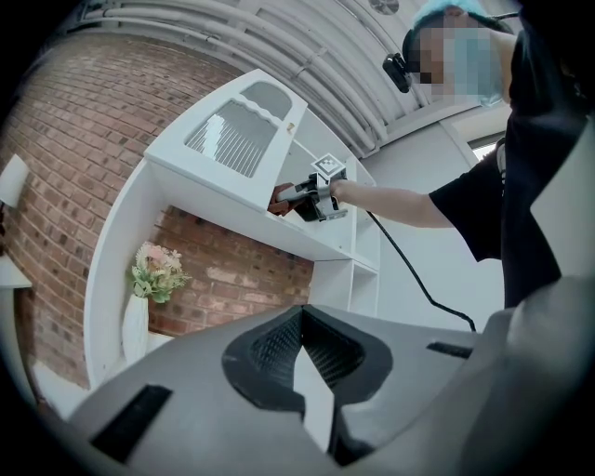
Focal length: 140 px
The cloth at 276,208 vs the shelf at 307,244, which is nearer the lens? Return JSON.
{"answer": "cloth"}

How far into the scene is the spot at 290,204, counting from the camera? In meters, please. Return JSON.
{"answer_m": 0.358}

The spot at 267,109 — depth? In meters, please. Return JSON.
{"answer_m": 0.388}

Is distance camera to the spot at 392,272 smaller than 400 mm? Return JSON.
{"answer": false}

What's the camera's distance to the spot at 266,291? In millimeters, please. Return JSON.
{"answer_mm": 629}

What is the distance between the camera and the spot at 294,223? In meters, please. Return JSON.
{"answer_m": 0.705}

